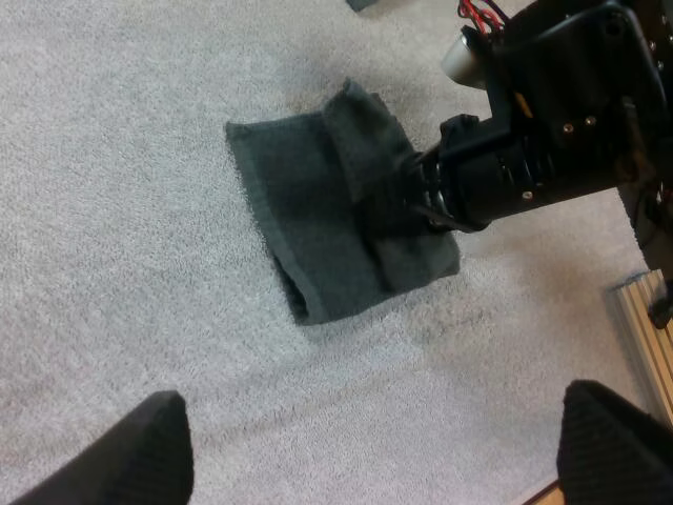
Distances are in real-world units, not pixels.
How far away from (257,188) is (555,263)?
30.4 centimetres

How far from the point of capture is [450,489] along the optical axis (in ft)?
1.549

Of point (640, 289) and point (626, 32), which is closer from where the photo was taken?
point (626, 32)

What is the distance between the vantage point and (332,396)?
1.434 feet

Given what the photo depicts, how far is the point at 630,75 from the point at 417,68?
0.289m

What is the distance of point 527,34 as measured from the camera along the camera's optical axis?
0.322 meters

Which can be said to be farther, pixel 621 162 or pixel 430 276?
pixel 430 276

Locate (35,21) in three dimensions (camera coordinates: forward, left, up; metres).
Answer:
(0.395, 0.194, 0.149)

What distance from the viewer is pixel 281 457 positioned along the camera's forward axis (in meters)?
0.407

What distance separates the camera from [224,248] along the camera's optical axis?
42.4 cm

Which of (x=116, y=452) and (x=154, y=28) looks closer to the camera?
(x=116, y=452)

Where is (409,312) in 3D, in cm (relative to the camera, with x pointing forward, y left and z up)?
(49.2, -4.5, -3.7)

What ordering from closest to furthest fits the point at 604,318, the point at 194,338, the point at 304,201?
the point at 194,338
the point at 304,201
the point at 604,318

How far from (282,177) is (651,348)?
399mm

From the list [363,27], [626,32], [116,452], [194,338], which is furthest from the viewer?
[363,27]

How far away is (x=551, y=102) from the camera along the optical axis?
1.069 feet

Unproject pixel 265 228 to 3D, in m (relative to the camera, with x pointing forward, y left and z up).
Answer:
(0.439, 0.059, 0.025)

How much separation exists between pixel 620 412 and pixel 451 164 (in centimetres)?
31.2

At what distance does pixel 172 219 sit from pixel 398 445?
8.66 inches

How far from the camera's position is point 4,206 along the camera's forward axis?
14.18 inches

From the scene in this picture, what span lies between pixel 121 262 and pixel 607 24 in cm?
29.2

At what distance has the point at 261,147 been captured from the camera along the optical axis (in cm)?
45.6

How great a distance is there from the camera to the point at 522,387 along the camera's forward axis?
53.6 cm
